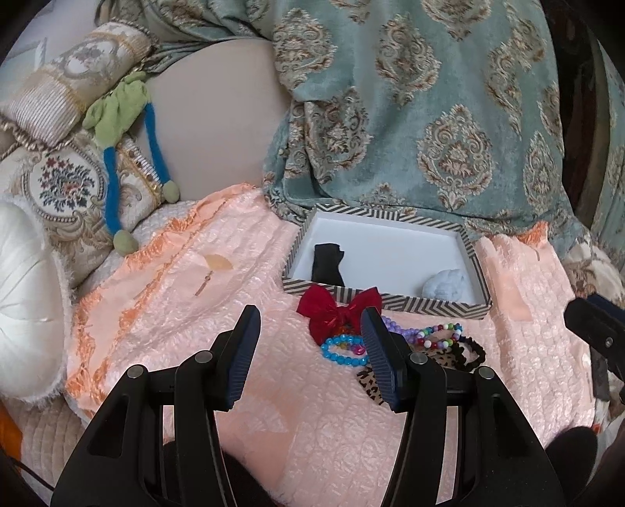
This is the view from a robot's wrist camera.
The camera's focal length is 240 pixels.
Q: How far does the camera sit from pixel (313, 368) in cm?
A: Around 26.7 centimeters.
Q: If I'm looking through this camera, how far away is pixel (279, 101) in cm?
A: Around 52.7 centimeters.
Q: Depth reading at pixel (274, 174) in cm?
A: Around 54.9 centimeters.
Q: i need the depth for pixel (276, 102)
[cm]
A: Around 52.8 centimeters.
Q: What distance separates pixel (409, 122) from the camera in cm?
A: Around 47.0 centimeters.
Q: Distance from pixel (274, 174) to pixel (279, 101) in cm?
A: Around 20.2 centimeters.
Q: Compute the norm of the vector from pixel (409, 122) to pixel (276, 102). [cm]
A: Around 33.6 centimeters.
